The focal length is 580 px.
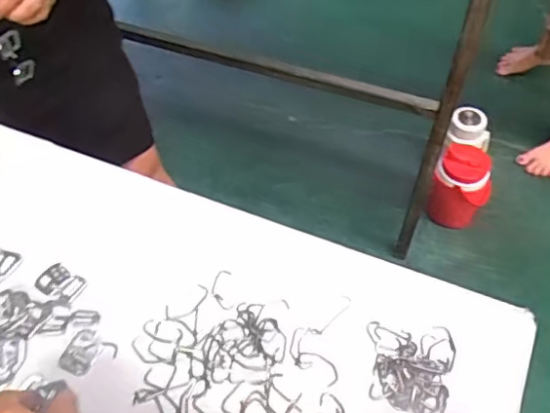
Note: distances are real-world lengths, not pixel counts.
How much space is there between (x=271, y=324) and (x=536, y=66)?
1.62m

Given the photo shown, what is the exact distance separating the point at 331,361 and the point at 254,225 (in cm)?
15.0

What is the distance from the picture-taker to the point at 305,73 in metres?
1.34

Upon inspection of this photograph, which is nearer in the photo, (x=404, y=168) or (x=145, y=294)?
(x=145, y=294)

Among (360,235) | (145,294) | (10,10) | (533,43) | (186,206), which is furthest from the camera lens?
(533,43)

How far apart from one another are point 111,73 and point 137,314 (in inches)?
25.76

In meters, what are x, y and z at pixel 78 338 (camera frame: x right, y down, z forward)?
(-0.161, 0.109, 0.474)

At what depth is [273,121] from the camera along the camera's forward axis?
173.1 centimetres

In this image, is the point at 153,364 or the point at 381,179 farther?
the point at 381,179

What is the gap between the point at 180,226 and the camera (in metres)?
0.54

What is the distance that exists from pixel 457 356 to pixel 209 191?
1211mm

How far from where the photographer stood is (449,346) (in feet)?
1.52

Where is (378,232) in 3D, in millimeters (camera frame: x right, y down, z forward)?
(266, 66, 1477)

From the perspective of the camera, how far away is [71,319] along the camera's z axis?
0.48m

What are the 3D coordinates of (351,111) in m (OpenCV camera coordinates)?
(0.224, -0.278, 1.689)

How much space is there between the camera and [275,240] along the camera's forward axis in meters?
0.54

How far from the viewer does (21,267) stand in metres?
0.52

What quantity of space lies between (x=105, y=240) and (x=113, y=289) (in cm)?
5.6

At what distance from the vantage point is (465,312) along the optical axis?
1.583ft

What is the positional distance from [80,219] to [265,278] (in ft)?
0.63

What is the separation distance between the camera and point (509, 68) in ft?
5.97

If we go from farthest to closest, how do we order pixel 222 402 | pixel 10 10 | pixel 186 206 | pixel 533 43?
pixel 533 43
pixel 10 10
pixel 186 206
pixel 222 402

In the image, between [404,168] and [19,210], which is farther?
[404,168]
